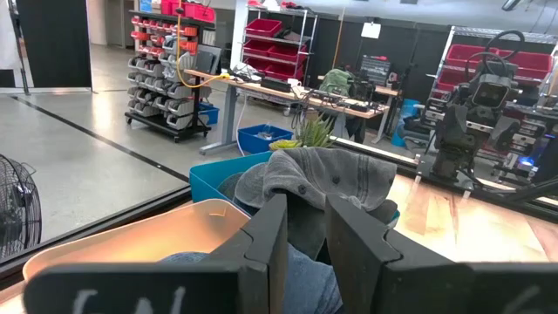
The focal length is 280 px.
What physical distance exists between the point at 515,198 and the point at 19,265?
855 mm

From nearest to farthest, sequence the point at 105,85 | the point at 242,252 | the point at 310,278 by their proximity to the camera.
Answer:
the point at 242,252
the point at 310,278
the point at 105,85

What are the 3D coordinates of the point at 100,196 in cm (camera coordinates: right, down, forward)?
(-131.7, 26.9, 204.0)

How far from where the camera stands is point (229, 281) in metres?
0.03

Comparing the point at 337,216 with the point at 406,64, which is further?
the point at 406,64

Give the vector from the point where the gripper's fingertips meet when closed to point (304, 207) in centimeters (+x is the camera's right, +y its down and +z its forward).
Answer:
(1.3, 2.7, 16.8)

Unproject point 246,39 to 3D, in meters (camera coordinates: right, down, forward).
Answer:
(-0.636, -2.181, 5.112)

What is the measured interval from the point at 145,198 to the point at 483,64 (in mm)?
2158

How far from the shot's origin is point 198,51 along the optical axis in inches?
115.06

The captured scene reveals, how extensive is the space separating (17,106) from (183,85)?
2276 mm

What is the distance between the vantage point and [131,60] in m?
3.42

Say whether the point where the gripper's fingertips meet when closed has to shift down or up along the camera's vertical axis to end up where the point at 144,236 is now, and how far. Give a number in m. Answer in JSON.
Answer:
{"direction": "down", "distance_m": 0.068}

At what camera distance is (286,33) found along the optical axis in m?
4.82

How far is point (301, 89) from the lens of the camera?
8.257 feet

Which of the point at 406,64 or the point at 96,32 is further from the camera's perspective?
the point at 96,32

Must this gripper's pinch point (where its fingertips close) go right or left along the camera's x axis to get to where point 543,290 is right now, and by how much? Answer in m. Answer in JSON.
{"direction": "right", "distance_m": 0.023}

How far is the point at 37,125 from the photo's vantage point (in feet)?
10.09

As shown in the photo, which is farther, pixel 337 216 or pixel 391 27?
pixel 391 27

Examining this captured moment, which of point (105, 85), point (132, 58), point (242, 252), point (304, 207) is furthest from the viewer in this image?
point (105, 85)

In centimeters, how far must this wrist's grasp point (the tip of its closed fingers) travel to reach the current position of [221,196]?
25.6

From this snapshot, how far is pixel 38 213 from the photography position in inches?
42.28

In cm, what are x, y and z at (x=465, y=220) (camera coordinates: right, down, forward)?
(35.5, 11.7, 54.0)

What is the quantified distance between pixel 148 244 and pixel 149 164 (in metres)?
2.55

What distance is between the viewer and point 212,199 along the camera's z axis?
13.39 inches

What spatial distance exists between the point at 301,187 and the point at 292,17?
17.260 ft

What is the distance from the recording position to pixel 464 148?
64.6cm

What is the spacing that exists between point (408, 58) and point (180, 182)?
3.58m
